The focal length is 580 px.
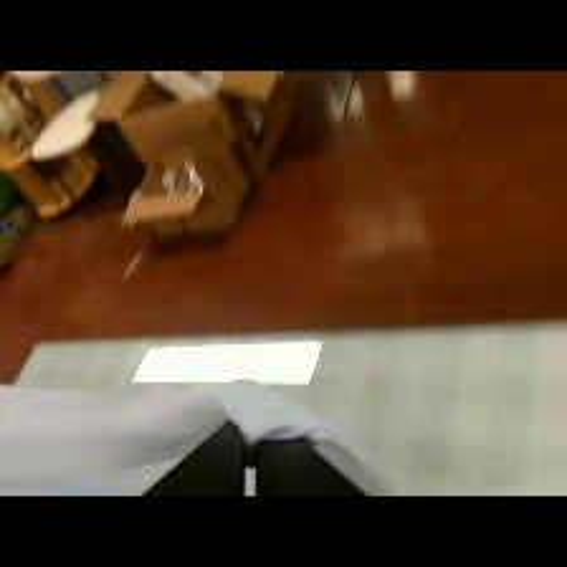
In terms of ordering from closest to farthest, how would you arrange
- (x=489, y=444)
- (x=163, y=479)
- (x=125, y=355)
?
1. (x=163, y=479)
2. (x=489, y=444)
3. (x=125, y=355)

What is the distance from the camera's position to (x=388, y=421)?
2.180ft

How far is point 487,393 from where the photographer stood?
0.629 m

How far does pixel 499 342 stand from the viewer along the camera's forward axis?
65.4 centimetres

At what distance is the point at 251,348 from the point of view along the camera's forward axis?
32.48 inches

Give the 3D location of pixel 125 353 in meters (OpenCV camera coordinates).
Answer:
(-0.197, 0.062, 0.944)

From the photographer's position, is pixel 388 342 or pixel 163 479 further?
pixel 388 342

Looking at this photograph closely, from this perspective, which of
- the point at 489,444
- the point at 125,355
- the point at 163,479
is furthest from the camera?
the point at 125,355

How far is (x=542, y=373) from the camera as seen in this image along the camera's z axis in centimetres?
61.2

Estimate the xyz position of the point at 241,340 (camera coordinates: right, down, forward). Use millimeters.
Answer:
(-6, 37, 844)

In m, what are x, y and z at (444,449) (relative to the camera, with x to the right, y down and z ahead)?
(0.211, 0.143, 0.619)

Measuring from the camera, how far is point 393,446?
646 millimetres

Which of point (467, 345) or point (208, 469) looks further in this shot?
point (467, 345)

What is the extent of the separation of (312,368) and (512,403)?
0.243 metres

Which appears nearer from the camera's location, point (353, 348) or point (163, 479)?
point (163, 479)

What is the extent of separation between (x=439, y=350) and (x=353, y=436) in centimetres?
14.3

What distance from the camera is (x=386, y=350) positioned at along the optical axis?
71.4 centimetres

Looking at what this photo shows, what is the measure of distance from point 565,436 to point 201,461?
1.775 ft

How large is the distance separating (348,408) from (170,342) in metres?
0.329

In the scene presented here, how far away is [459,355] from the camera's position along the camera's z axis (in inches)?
26.26

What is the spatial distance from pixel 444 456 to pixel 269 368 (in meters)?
0.261

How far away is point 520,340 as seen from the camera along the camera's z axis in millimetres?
644

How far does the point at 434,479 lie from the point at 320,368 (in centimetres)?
20.1
